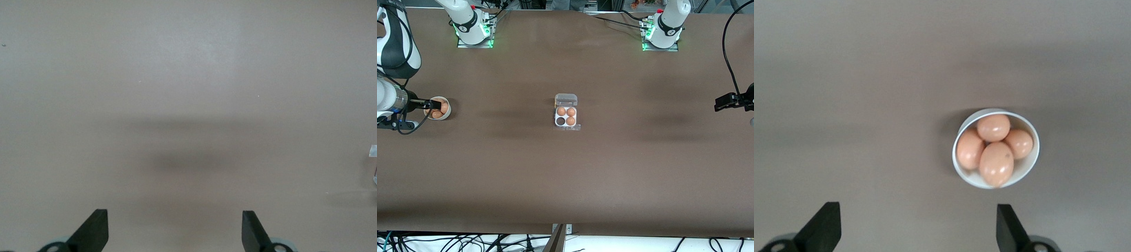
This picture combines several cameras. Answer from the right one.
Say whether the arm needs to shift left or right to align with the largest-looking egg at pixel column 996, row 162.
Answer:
My answer: right.
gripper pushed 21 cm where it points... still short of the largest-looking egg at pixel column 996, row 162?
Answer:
no
